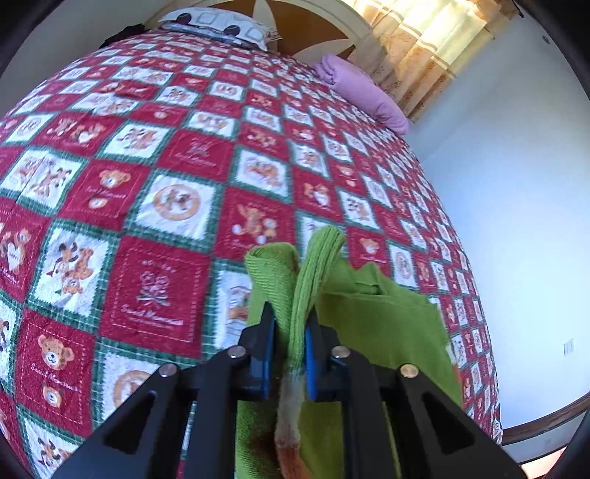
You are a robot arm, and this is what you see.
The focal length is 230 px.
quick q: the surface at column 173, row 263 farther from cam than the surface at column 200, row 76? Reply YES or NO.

NO.

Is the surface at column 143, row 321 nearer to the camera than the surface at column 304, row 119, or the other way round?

The surface at column 143, row 321.

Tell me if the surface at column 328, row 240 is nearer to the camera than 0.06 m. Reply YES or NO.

NO.

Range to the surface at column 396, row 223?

0.453 m.

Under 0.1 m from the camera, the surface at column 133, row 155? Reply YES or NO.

NO.

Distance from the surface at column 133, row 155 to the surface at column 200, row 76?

0.367 m.

